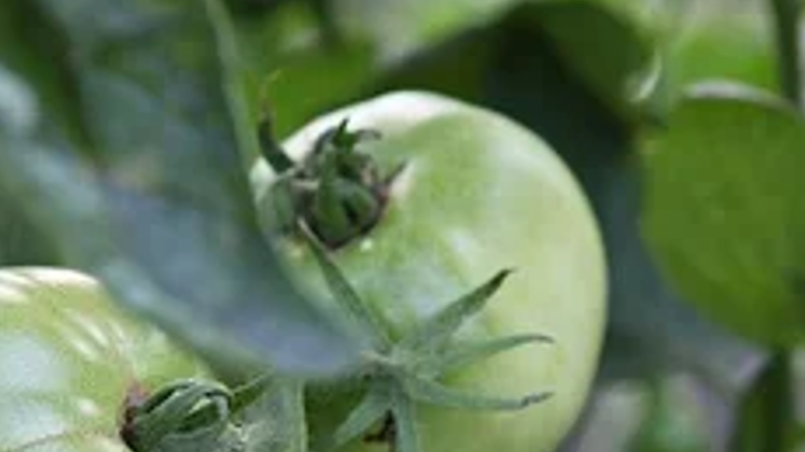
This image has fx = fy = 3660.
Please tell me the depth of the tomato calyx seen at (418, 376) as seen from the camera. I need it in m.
0.529m
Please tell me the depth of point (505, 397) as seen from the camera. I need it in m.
0.552m
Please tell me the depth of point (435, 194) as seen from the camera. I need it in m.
0.564m
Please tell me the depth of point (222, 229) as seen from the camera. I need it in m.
0.400m
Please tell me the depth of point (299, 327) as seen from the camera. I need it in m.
0.395m
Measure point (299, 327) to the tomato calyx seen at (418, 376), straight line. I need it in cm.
13.5cm
